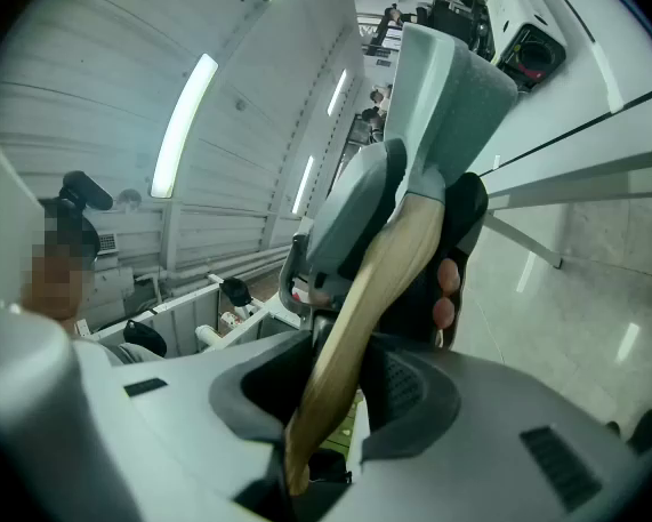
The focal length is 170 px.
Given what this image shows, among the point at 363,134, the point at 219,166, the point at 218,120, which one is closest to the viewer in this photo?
the point at 218,120

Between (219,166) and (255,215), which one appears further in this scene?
(255,215)

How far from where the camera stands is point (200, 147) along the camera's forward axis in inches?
53.64

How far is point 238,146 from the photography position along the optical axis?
5.896 feet

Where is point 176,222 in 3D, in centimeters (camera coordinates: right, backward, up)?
(-141.9, -133.6, 34.3)

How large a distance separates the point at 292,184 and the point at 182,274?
2680 millimetres

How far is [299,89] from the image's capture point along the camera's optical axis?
2154mm

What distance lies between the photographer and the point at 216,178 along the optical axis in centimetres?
174.4

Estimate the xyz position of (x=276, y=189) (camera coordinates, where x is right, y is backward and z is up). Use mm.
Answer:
(-916, -2980, 1314)

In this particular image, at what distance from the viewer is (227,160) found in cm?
176.6

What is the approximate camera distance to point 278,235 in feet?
12.042

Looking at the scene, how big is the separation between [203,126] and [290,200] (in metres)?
2.352

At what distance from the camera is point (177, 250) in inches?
64.33

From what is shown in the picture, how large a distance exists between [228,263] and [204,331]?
132.0 cm

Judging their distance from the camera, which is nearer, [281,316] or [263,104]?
[281,316]

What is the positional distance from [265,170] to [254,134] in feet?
2.108

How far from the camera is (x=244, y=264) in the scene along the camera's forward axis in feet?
8.093
